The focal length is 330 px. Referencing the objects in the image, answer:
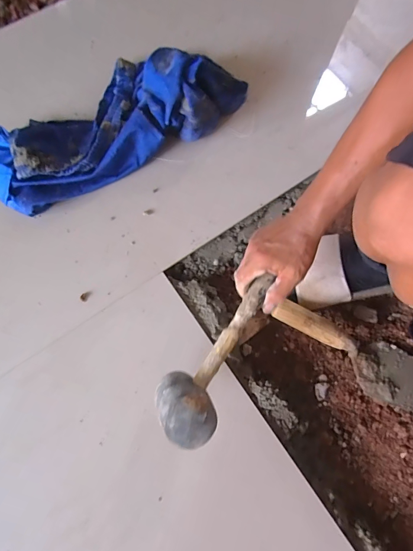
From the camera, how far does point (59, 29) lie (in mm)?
652

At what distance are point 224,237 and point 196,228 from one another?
0.049 meters

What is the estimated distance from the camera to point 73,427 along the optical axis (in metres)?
0.454

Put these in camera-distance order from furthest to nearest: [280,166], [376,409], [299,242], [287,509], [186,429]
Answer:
[280,166], [376,409], [287,509], [299,242], [186,429]

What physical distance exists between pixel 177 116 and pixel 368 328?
1.505 ft

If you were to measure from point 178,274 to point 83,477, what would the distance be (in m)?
0.307

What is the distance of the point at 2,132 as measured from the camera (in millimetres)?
520

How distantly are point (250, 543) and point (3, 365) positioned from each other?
0.407m

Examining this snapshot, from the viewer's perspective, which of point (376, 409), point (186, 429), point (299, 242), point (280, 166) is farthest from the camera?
point (280, 166)

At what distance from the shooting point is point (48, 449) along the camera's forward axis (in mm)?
449

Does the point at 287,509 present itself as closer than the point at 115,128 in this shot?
Yes

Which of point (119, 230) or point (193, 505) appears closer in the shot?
point (193, 505)

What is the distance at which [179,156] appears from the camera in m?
0.571

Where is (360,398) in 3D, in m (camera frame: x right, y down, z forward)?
(0.232, 0.185, 0.517)

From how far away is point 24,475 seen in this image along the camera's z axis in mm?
439

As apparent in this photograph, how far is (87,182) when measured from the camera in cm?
53.4

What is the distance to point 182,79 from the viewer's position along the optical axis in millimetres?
478

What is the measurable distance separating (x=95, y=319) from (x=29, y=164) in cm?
25.2

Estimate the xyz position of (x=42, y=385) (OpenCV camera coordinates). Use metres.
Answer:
(-0.231, 0.154, 0.465)

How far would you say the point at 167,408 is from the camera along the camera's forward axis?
0.346m

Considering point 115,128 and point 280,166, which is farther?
point 280,166

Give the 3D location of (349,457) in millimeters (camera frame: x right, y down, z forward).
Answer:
(205, 261, 493)

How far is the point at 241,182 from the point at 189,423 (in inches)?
15.87
